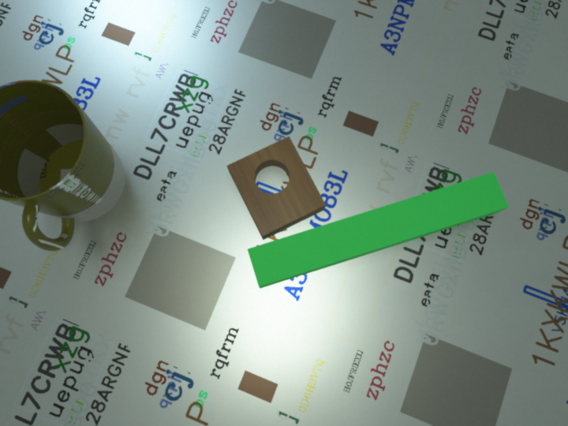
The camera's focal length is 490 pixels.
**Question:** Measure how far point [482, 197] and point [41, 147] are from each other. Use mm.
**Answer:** ~389 mm

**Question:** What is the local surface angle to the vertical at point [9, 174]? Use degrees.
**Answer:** ~4 deg

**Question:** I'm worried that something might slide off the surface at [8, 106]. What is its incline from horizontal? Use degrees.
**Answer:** ~87 deg

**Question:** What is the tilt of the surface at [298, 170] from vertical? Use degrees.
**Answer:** ~90 deg

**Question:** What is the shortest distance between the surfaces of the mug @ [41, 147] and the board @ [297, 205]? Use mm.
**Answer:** ~94 mm

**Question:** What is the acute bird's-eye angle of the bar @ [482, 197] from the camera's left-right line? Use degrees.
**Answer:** ~18 deg

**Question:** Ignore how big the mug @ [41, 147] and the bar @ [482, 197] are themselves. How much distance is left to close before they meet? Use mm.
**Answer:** ~127 mm

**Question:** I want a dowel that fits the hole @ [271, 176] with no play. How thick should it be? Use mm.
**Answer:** ~31 mm

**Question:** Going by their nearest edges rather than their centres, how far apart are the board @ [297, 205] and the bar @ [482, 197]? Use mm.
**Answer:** ~7 mm

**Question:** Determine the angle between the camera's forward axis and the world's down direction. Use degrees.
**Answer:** ~12 deg

